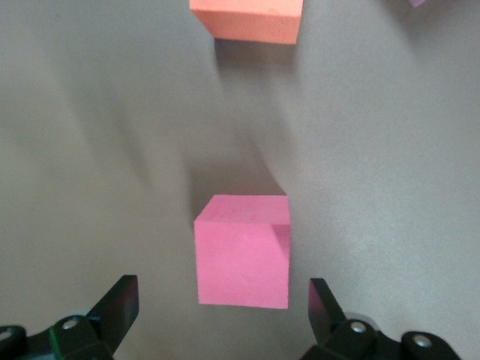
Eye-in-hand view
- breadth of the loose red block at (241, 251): 2.3 inches
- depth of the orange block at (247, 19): 6.3 inches
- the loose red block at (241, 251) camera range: 7.1 inches
